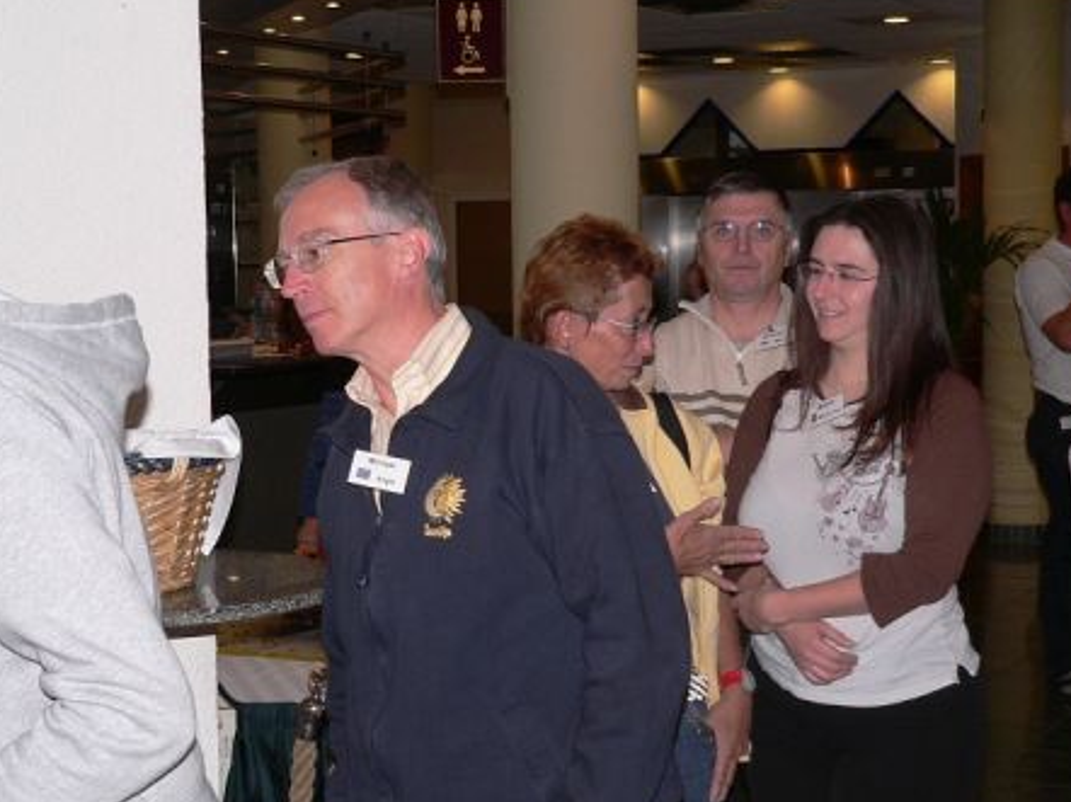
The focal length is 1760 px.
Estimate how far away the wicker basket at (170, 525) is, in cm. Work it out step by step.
Endpoints: (174, 458), (174, 592)
Actual size ≈ 15.2 cm
Apparent size = 592 - 458 = 134 px
Distance from the camera = focal length * actual size / apparent size = 1760 * 15.2 / 134 = 199.6 cm
